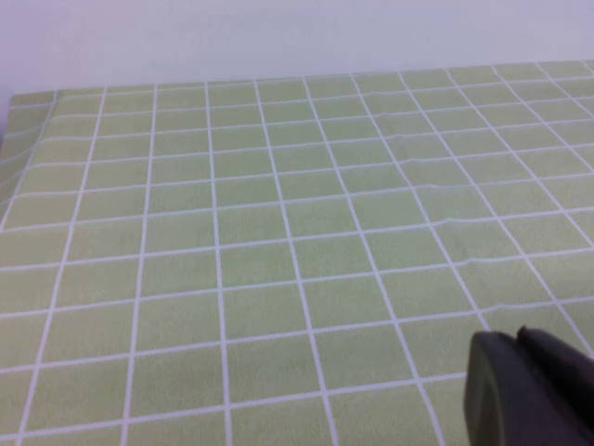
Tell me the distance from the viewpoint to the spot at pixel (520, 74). 51.6 cm
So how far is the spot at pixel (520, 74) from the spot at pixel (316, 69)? 18.9 cm
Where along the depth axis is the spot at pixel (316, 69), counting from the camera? 55.6 cm
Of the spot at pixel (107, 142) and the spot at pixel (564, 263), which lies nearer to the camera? the spot at pixel (564, 263)
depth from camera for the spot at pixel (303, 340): 28.6 cm
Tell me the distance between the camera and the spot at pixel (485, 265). 32.2 cm
